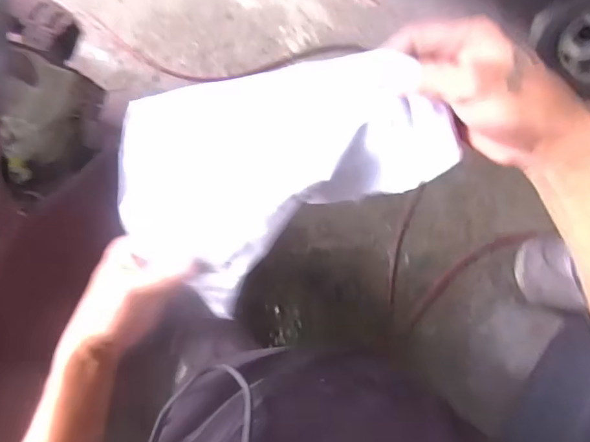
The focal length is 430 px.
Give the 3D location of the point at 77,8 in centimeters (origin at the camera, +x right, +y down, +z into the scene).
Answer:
(-73.9, -71.3, 138.1)

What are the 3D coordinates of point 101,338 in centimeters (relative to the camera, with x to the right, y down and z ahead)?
(-16.9, 10.3, 34.3)

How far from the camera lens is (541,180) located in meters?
0.336

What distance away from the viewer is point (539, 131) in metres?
0.303

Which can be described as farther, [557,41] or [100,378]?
[557,41]

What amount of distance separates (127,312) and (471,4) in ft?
5.963

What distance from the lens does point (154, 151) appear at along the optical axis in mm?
371

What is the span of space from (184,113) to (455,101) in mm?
215

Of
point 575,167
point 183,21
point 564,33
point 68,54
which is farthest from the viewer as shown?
point 564,33

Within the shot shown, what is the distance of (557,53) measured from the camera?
5.800 feet

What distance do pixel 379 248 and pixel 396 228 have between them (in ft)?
0.284

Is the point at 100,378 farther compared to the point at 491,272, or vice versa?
the point at 491,272

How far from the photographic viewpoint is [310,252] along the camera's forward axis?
1.478 meters

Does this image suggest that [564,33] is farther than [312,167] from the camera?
Yes

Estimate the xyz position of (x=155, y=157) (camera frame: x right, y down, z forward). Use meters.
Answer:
(-0.128, -0.056, 0.371)

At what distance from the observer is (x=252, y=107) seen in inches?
14.79

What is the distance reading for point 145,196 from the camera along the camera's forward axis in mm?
366

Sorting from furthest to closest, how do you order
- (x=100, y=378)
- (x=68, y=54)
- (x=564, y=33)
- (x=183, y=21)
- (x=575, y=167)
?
(x=564, y=33)
(x=183, y=21)
(x=68, y=54)
(x=100, y=378)
(x=575, y=167)

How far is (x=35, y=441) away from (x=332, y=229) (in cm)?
120.9

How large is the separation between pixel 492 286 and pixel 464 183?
1.236ft

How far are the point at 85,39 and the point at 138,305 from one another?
1362 mm

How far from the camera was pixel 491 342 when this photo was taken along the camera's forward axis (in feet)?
5.053

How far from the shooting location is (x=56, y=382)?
33.9 centimetres
